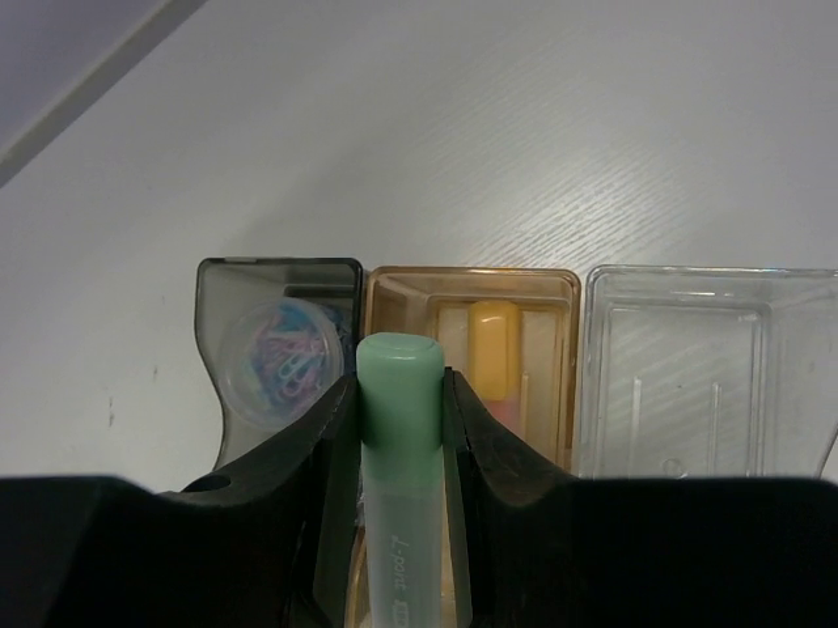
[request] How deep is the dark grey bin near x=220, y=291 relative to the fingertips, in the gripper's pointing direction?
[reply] 7.1 cm
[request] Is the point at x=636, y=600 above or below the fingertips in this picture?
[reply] below
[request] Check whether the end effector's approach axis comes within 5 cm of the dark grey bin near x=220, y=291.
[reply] no
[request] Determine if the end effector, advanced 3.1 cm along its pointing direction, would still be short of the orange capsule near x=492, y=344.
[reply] yes
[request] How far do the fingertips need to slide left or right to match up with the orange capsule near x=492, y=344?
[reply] right by 3.7 cm
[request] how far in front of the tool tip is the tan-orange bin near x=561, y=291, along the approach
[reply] 4.8 cm
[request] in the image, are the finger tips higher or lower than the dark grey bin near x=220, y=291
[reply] lower
